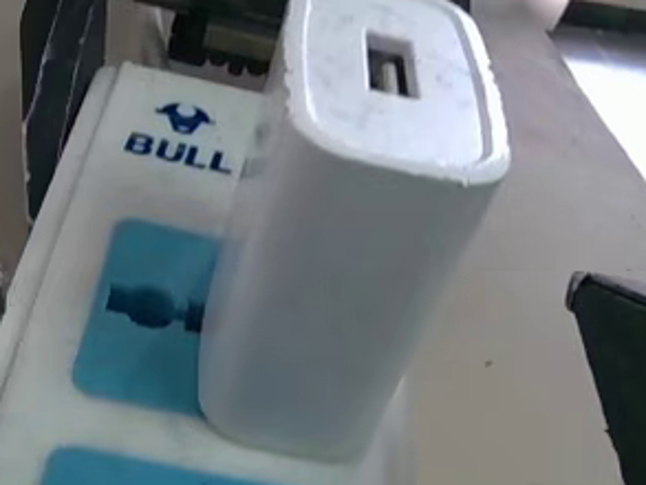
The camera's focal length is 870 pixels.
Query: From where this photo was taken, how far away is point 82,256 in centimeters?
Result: It's 12.4cm away.
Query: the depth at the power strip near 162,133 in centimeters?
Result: I'd say 14.8cm.
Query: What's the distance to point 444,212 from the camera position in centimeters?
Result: Approximately 9.0cm.
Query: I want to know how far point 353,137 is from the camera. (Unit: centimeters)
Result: Around 8.8cm.
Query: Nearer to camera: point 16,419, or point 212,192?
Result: That would be point 16,419.
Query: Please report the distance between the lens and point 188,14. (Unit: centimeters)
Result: 20.2cm or so.
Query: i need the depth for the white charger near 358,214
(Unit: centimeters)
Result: The camera is 9.0cm from the white charger near 358,214.
